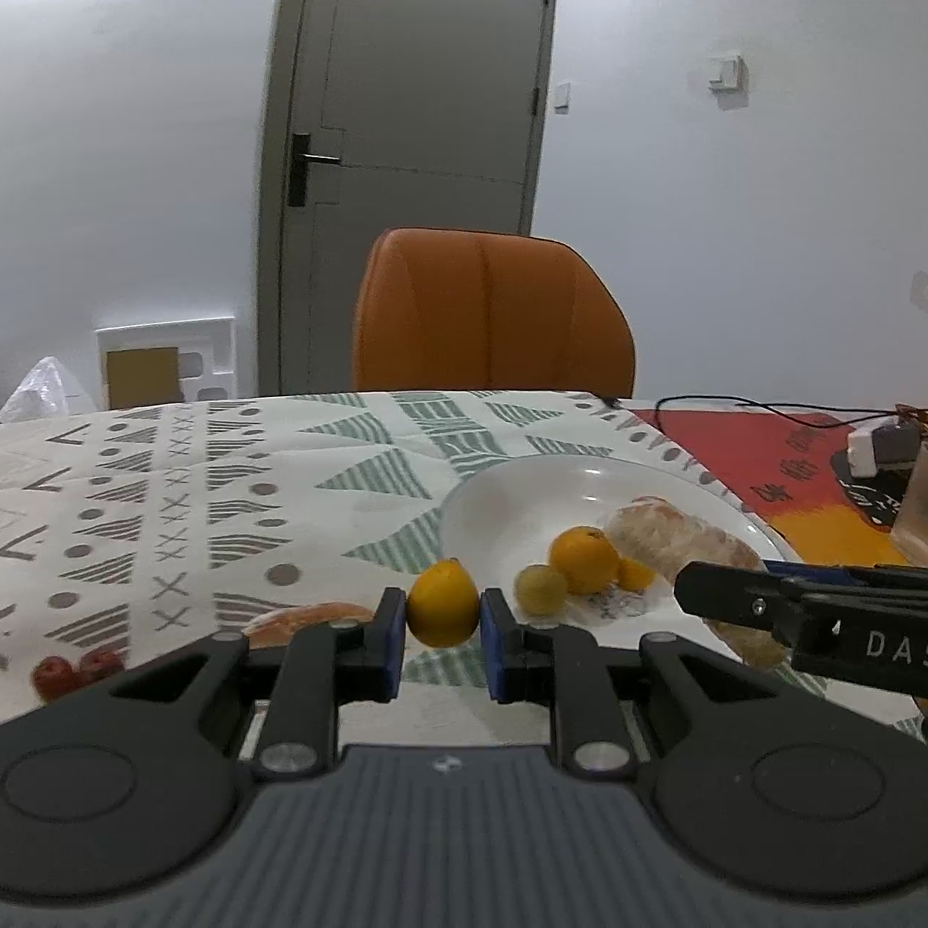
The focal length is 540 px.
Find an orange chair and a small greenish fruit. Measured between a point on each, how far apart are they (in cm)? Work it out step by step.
Orange chair: at (491, 311), depth ≈ 81.6 cm
Small greenish fruit: at (541, 589), depth ≈ 25.8 cm
Difference across the image ≈ 31.5 cm
Depth difference = 81.6 − 25.8 = 55.8 cm
Distance = √(difference across the image² + depth difference²) = √(31.5² + 55.8²) = 64.1 cm
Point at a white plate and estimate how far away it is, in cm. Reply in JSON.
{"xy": [502, 498], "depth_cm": 32.3}
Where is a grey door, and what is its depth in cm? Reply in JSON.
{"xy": [408, 175], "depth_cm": 148.0}
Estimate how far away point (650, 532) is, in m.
0.189
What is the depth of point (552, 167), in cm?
150.1
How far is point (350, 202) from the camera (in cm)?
147.0
